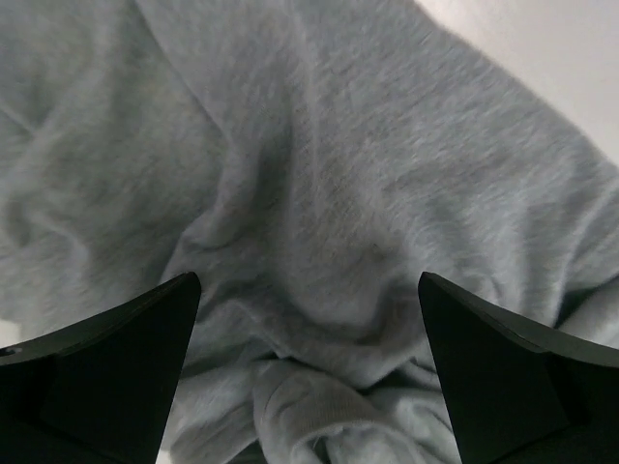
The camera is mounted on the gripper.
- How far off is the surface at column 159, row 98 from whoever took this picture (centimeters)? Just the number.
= 15.0
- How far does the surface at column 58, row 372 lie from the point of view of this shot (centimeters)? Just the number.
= 6.9
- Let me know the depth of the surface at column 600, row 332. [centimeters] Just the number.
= 15.4
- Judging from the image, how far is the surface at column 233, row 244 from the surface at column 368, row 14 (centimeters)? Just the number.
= 10.3
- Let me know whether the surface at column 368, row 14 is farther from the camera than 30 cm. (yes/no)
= no
